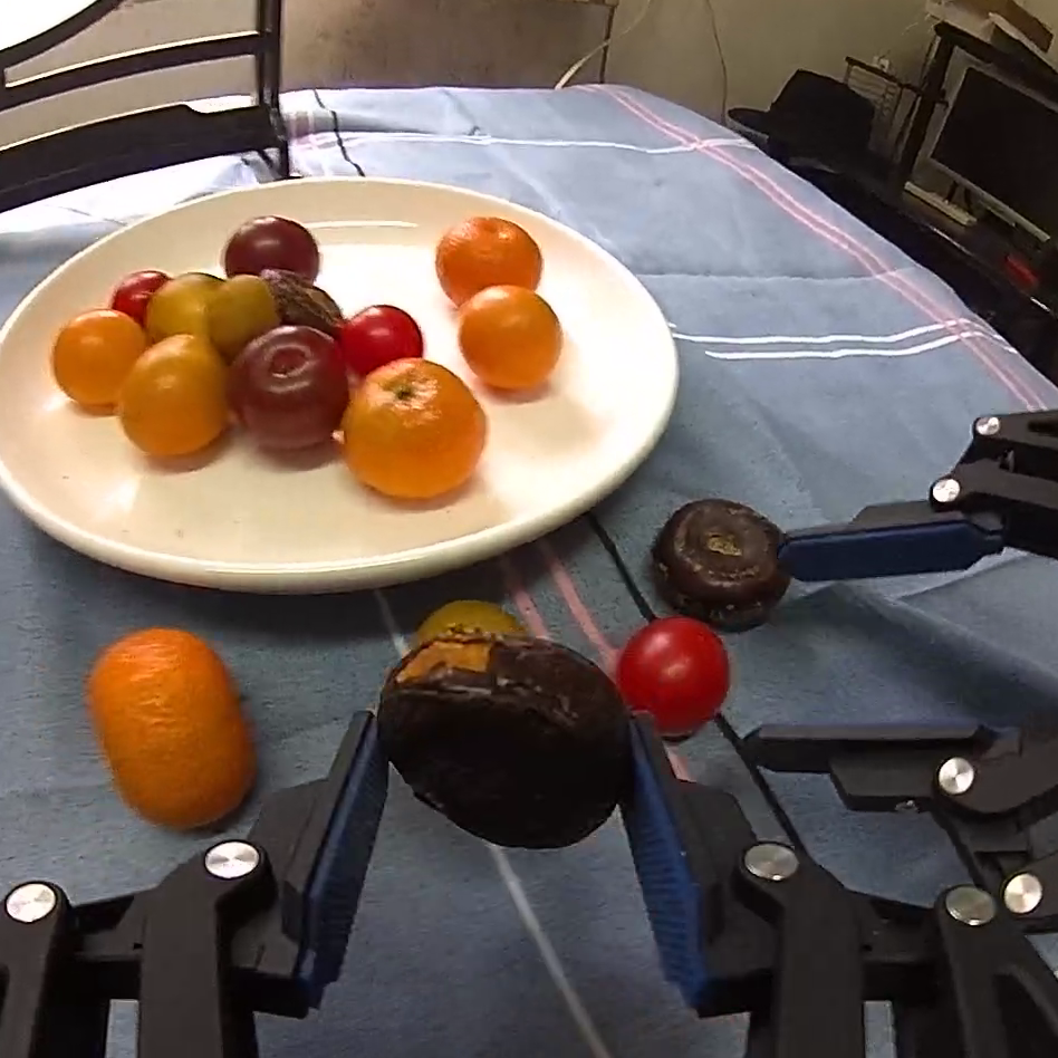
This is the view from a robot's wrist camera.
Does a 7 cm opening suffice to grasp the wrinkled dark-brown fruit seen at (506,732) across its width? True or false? True.
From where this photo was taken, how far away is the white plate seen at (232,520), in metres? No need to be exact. ~0.19 m.
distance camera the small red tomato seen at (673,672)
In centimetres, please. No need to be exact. ~16 cm.
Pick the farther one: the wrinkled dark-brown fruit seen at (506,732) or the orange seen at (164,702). The orange.
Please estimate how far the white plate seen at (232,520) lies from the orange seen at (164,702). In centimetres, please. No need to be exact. ~8 cm.
